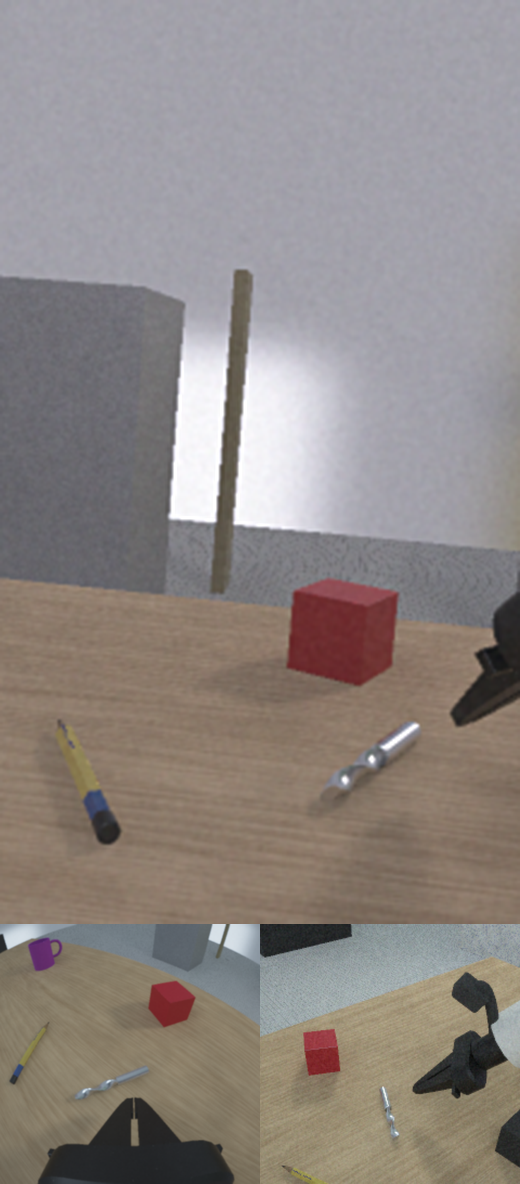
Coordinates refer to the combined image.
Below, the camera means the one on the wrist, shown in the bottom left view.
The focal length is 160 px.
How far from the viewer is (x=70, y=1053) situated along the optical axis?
9.30 inches

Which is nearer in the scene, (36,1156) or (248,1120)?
(36,1156)

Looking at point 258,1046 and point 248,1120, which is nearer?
point 248,1120

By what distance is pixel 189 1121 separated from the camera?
0.605 feet

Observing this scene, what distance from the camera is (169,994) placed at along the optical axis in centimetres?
24.0

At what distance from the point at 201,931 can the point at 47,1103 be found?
2.07 metres

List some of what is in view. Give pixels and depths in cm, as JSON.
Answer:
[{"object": "cube", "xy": [171, 1002], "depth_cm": 22.8}, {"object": "pencil", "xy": [27, 1055], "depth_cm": 22.3}, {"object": "mug", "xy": [43, 953], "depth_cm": 36.3}]

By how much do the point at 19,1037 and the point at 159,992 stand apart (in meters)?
0.26

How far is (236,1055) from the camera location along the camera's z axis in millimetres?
246

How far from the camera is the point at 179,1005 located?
9.53 inches

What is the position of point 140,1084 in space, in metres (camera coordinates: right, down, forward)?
(0.014, 0.041, 0.212)

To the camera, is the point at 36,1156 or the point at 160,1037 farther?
the point at 160,1037

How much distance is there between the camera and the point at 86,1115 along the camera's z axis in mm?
186

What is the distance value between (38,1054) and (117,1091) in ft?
0.46

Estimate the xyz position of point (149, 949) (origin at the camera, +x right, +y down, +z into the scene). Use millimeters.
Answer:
(293, -1612, 2141)

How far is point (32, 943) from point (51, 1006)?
287 millimetres

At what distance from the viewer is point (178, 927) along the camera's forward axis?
1408 mm

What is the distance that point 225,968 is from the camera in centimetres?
201.6
